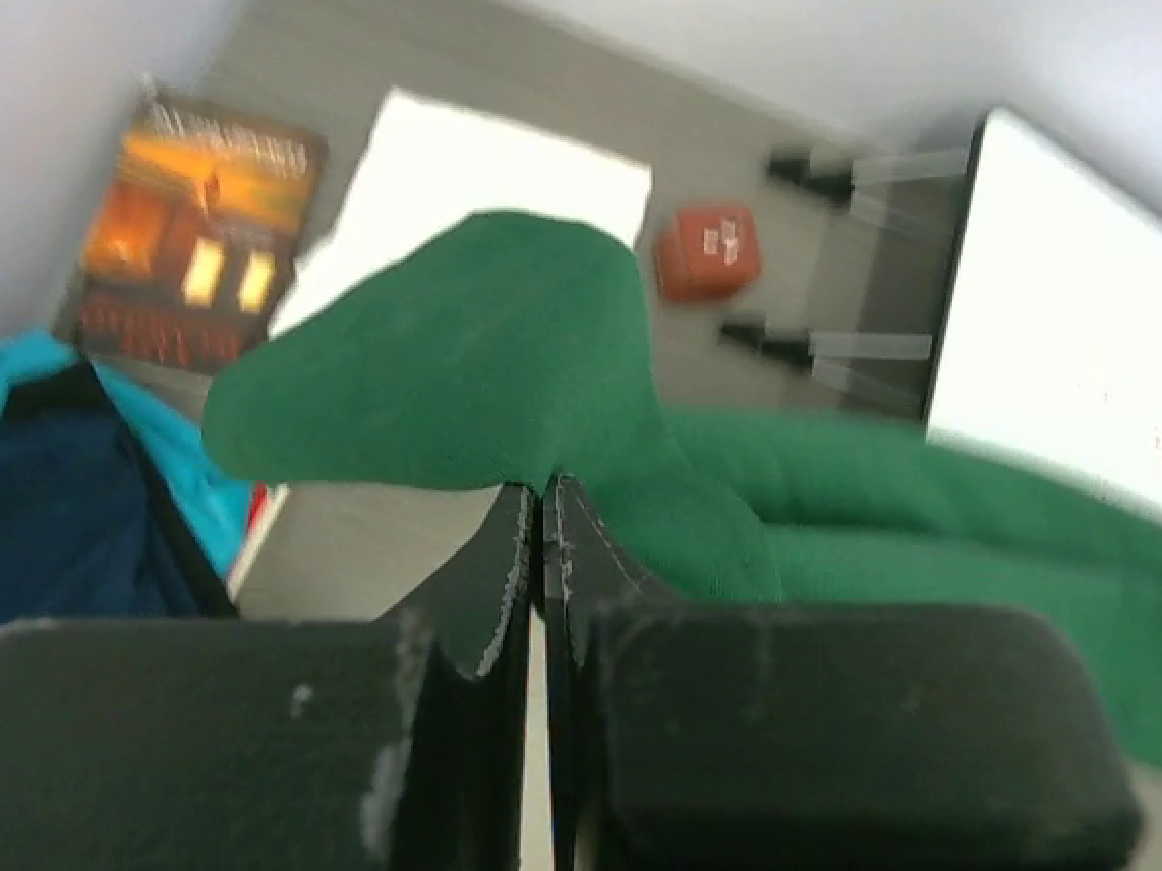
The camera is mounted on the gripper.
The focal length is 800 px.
Would the red block make it through a 100 mm-wide passage? (yes/no) Answer: Yes.
For my lab report, what is the width of the book at x=192, y=241 in millimeters? Answer: 131
Who's closer to the camera, the red block or the green cloth? Answer: green cloth
how far apart the red block at x=709, y=251 and the book at x=192, y=241
(Unit: millimeters) Answer: 353
